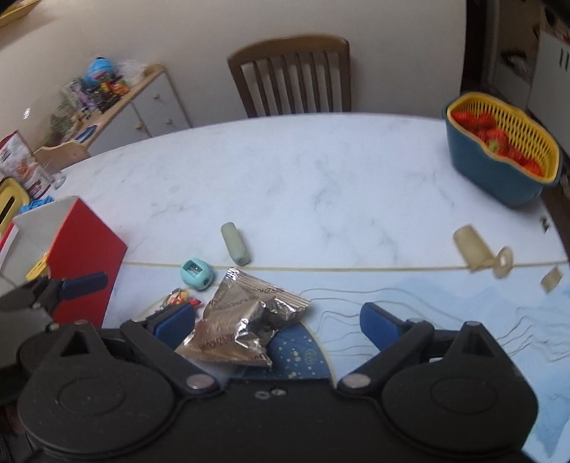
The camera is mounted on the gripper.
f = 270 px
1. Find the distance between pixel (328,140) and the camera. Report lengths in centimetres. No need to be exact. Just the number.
38
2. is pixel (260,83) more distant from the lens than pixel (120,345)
Yes
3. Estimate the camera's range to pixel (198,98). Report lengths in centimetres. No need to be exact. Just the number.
106
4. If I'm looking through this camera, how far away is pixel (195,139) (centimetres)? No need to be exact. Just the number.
46
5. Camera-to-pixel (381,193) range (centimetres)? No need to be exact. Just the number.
30
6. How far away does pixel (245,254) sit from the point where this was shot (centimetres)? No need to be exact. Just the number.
27
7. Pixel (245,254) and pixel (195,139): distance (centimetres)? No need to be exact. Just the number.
31
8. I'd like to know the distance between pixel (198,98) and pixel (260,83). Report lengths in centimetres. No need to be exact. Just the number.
33
